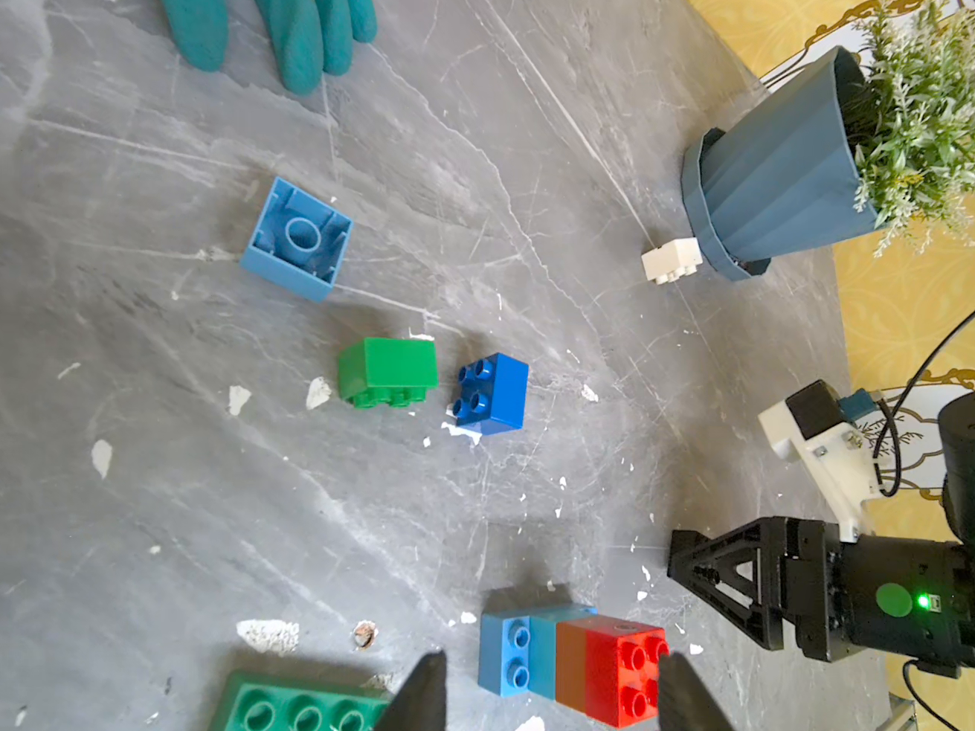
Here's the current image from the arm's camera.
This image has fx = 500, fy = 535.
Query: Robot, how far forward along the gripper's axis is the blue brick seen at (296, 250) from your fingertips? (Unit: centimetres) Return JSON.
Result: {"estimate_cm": 13.7}
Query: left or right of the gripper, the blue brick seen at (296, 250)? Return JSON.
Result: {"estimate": "left"}
